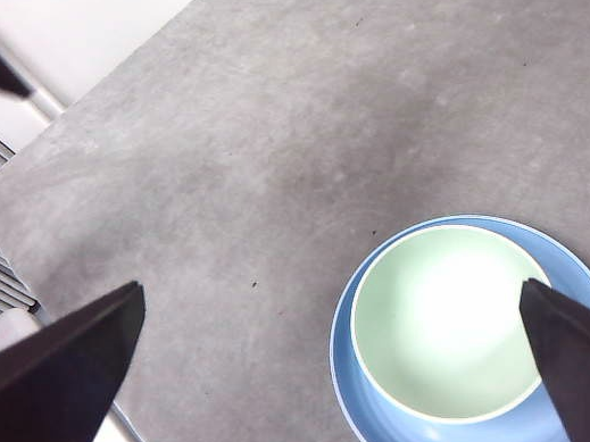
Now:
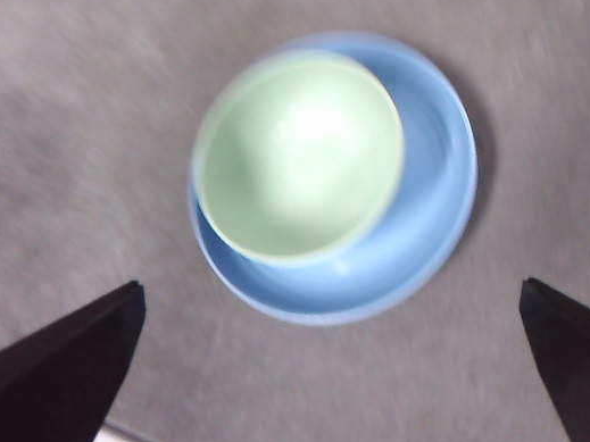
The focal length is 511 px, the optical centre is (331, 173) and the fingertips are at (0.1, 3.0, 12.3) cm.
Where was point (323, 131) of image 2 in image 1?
[471, 300]
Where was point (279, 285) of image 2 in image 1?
[387, 433]
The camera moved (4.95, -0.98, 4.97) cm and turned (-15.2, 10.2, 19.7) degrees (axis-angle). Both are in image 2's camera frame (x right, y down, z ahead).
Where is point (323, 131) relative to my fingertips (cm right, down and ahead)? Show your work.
Match in image 1: (471, 300)
Lens distortion: small
With the camera's turn undone = (471, 300) rotated by (15.2, -10.2, -19.7) degrees = (386, 126)
Shift in x = 386 - 323 = 63 px
Pixels from centre = 386 - 331 = 55 px
Depth = (focal length * move right - pixels from centre * move ahead) / shift = (511 * 4.95 - 55 * 4.97) / 63 = (2529.45 - 273.35) / 63 = 2256.1 / 63 = 35.8 cm
Right of the camera = (x - centre x) * depth / focal length = (323 - 331) * 35.8 / 511 = -0.6 cm
Down from the camera = (y - centre y) * depth / focal length = (131 - 173) * 35.8 / 511 = -2.9 cm
Offset = (right, down, depth) - fingertips = (-0.6, -2.9, 35.8) - (0.1, 3.0, 12.3) = (-0.7, -5.9, 23.5) cm
Is that point where the fingertips would close? no
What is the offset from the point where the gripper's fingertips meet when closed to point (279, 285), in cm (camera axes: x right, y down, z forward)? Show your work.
Match in image 1: (387, 433)
Lens distortion: small
With the camera's turn undone = (387, 433) rotated by (15.2, -10.2, -19.7) degrees = (350, 264)
Shift in x = 350 - 279 = 71 px
Pixels from centre = 350 - 331 = 19 px
Depth = (focal length * move right - pixels from centre * move ahead) / shift = (511 * 4.95 - 19 * 4.97) / 71 = (2529.45 - 94.43) / 71 = 2435.02 / 71 = 34.3 cm
Right of the camera = (x - centre x) * depth / focal length = (279 - 331) * 34.3 / 511 = -3.5 cm
Down from the camera = (y - centre y) * depth / focal length = (285 - 173) * 34.3 / 511 = 7.5 cm
Offset = (right, down, depth) - fingertips = (-3.5, 7.5, 34.3) - (0.1, 3.0, 12.3) = (-3.6, 4.5, 22.0) cm
Is that point where the fingertips would close? no
